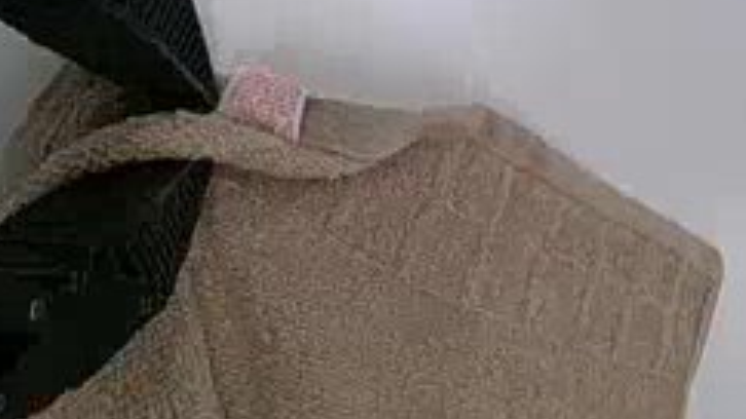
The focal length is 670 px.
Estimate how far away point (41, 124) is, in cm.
16.7
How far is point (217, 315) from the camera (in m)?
0.19
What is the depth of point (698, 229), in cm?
32.0
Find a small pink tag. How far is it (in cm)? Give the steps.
Location: (263, 100)
Edges: (229, 86), (301, 113)
Span in pixels = √((301 - 229)² + (113 - 86)²) = 77 px
True span ≈ 2.3 cm
Distance = focal length · true span / span in pixels = 670 · 2.3 / 77 = 20.0 cm
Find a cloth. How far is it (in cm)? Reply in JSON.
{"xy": [426, 331], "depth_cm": 22.5}
